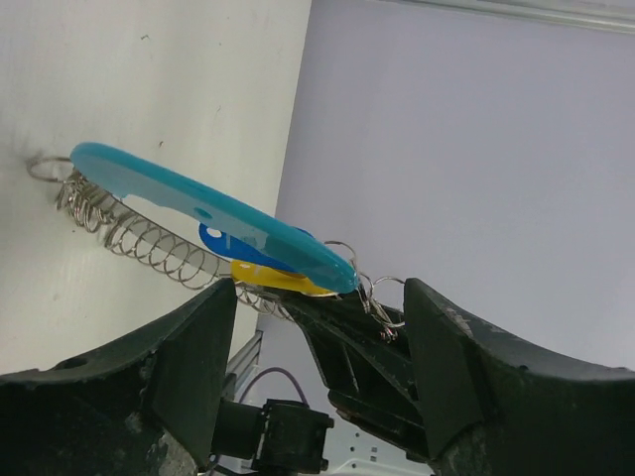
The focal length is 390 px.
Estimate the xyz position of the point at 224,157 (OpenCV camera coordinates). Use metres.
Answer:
(-0.106, -0.085, 0.413)

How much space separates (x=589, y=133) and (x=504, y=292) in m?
0.355

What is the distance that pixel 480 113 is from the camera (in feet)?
2.527

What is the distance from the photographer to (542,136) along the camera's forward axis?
76.2 cm

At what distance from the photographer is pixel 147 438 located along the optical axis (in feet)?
0.243

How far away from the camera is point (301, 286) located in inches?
6.97

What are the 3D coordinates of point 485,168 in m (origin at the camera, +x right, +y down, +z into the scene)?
(0.323, -0.138, 0.770)

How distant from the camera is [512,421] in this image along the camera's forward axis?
6.4 centimetres

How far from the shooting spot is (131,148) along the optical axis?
9.45 inches

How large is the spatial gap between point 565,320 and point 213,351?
83.2cm

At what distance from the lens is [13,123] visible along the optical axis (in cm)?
15.6

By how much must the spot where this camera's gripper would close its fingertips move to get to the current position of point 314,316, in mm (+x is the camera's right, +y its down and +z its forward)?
(-2, 21, 46)

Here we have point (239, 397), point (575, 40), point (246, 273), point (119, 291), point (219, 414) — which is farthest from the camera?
point (575, 40)

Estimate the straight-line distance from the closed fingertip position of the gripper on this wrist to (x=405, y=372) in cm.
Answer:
7.7

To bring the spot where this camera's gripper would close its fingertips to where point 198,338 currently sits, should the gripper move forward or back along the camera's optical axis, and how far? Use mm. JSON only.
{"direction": "back", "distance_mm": 45}

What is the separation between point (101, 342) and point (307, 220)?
57.2 centimetres

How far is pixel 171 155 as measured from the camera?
0.958ft

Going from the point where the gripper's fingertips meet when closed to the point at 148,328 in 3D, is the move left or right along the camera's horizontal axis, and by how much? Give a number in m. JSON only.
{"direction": "left", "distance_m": 0.042}

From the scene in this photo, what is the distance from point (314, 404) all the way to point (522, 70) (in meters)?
0.796

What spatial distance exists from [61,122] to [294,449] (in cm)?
41.0

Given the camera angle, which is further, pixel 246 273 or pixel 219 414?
pixel 219 414

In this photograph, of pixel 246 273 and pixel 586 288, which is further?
pixel 586 288

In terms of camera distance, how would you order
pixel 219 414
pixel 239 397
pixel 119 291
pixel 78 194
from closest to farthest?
1. pixel 78 194
2. pixel 119 291
3. pixel 219 414
4. pixel 239 397

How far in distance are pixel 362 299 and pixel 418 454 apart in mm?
92

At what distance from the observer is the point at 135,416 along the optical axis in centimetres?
7.0

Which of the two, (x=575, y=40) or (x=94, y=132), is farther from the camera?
(x=575, y=40)

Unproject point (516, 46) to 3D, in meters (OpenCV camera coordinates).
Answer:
(0.385, -0.382, 0.765)
